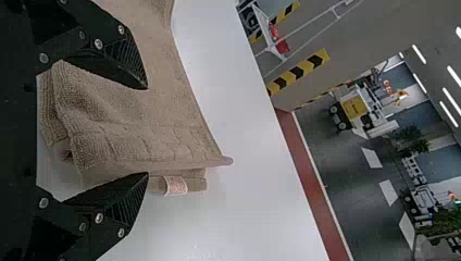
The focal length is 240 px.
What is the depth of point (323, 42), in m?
2.06
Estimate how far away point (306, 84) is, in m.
2.46
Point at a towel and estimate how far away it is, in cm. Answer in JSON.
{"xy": [121, 131], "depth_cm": 23.9}
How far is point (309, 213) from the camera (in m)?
0.48
